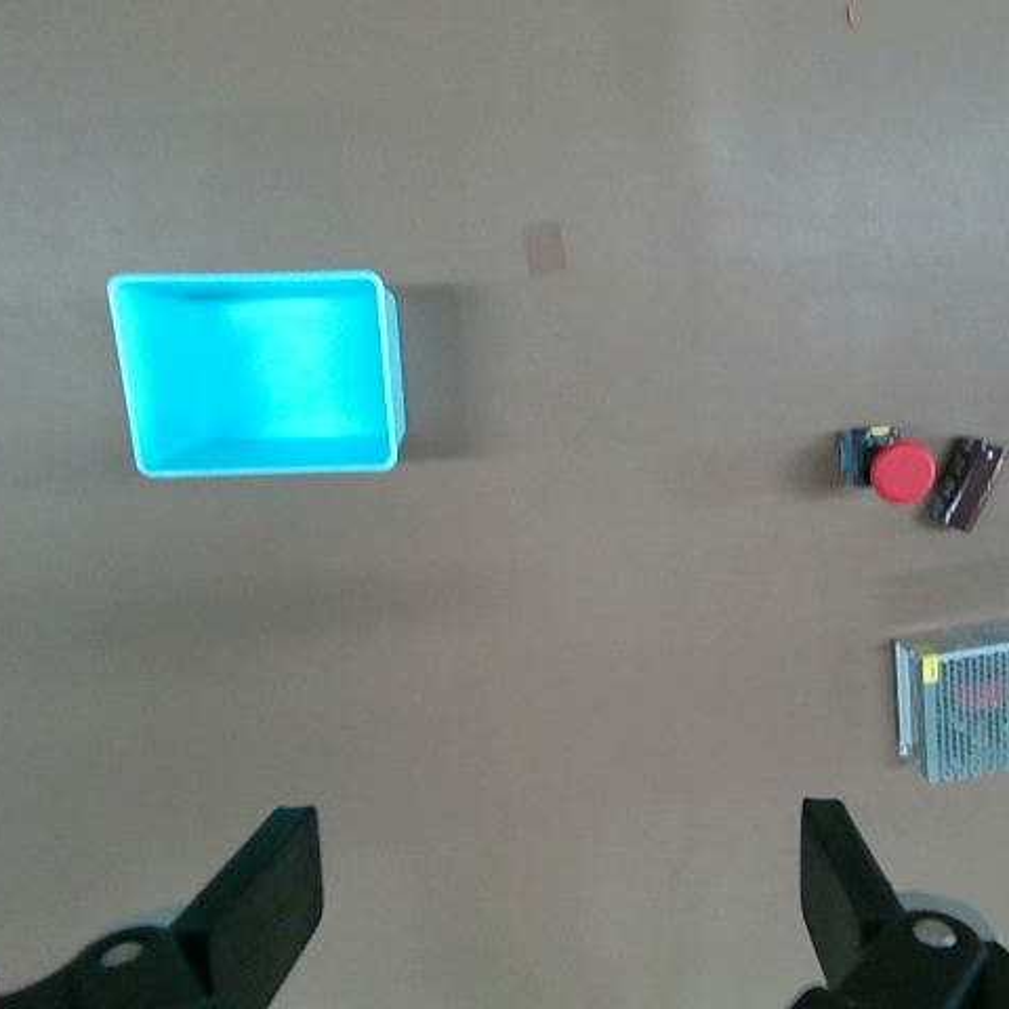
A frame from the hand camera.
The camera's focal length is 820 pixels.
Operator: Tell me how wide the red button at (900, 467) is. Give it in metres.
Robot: approx. 0.039 m
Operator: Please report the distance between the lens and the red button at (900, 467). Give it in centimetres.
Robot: approx. 47.8 cm
